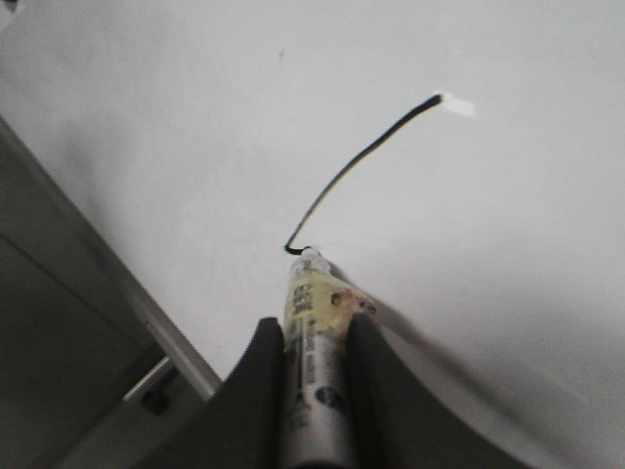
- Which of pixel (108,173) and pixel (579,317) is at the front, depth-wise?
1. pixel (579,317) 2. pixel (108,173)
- 1
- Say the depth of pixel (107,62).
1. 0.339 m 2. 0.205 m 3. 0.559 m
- 1
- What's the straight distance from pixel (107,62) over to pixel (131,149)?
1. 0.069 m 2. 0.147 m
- 1
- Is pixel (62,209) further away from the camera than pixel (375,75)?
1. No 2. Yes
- 2
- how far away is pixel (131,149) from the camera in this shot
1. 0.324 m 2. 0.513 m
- 1
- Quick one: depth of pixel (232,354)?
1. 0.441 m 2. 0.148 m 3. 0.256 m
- 3
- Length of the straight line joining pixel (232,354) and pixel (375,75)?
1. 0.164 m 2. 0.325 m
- 1
